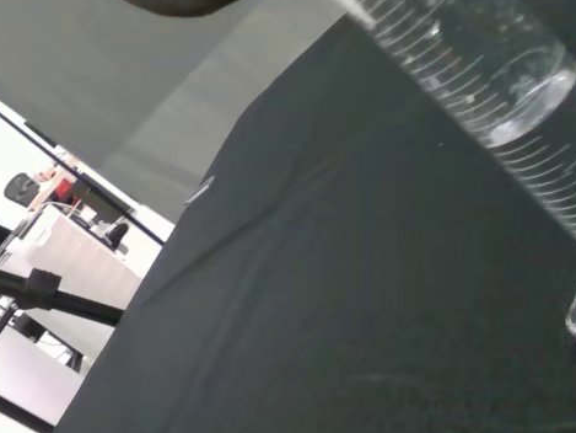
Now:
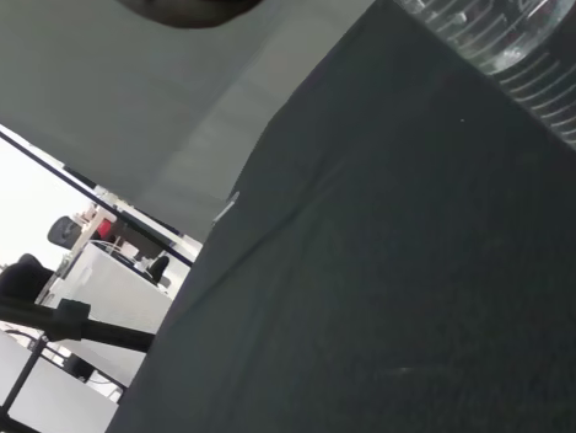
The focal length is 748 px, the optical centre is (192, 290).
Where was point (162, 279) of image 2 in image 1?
[120, 246]
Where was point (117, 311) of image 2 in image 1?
[74, 276]
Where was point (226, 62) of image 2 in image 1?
[201, 35]
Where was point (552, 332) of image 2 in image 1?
[515, 359]
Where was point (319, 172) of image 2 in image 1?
[298, 170]
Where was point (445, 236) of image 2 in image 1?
[420, 255]
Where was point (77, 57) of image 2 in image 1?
[51, 15]
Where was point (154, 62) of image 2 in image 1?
[128, 28]
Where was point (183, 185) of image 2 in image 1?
[149, 154]
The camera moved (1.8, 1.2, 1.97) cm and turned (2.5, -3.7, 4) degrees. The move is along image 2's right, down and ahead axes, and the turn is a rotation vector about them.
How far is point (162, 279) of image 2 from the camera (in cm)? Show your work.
Same point in image 1: (120, 246)
Lens distortion: small
With the camera's turn undone = (120, 246) rotated by (-2.5, 3.7, -4) degrees = (167, 282)
Shift in x = 167 - 162 = 5 px, too small to triangulate
Depth ≈ 333.5 cm
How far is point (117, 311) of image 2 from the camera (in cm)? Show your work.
Same point in image 1: (74, 276)
Lens distortion: small
With the camera's turn undone = (74, 276) rotated by (-2.5, 3.7, -4) degrees = (123, 315)
Shift in x = 123 - 117 = 6 px, too small to triangulate
Depth ≈ 252.5 cm
